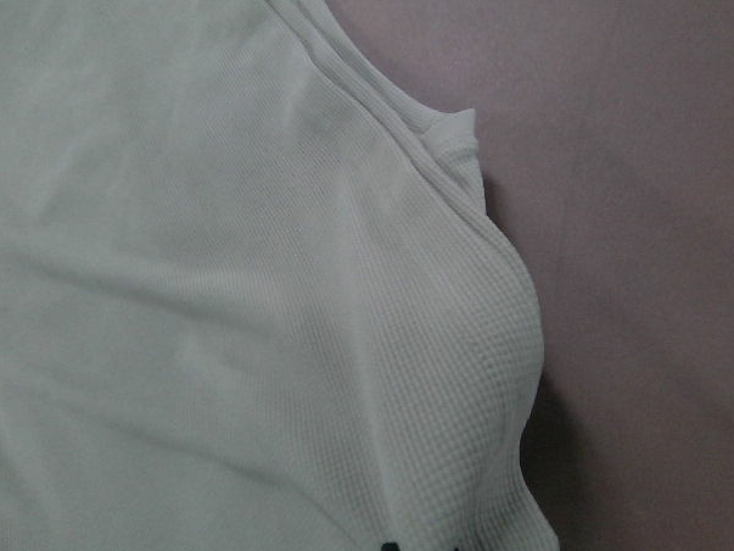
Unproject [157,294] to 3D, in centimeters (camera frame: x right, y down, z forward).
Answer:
(-11.7, 1.1, 31.7)

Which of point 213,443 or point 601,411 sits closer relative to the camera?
point 601,411

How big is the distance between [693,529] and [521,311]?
10.5cm

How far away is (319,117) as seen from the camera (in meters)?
0.303

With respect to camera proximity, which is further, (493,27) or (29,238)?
(29,238)

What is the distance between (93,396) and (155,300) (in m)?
0.065

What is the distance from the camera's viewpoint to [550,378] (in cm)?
23.3

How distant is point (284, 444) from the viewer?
26.2 cm

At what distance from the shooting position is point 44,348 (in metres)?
0.342

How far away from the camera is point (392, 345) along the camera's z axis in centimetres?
20.4

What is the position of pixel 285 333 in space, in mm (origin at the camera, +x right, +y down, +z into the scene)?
(-41, 29, 281)

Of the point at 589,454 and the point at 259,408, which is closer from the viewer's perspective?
the point at 589,454

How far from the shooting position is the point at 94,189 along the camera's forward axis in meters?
0.354

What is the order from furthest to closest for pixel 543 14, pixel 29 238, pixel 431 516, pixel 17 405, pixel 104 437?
pixel 29 238
pixel 17 405
pixel 104 437
pixel 543 14
pixel 431 516

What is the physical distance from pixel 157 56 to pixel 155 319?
0.169 meters

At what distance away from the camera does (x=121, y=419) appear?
308 millimetres

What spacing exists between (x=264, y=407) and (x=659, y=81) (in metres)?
0.232

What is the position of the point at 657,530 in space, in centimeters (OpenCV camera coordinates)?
(10.8, 9.5, 20.8)

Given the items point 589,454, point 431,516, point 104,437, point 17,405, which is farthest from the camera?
point 17,405

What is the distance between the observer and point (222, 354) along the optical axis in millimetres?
293

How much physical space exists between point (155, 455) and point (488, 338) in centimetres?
20.0

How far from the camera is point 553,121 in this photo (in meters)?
0.255

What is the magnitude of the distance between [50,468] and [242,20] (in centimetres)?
28.2
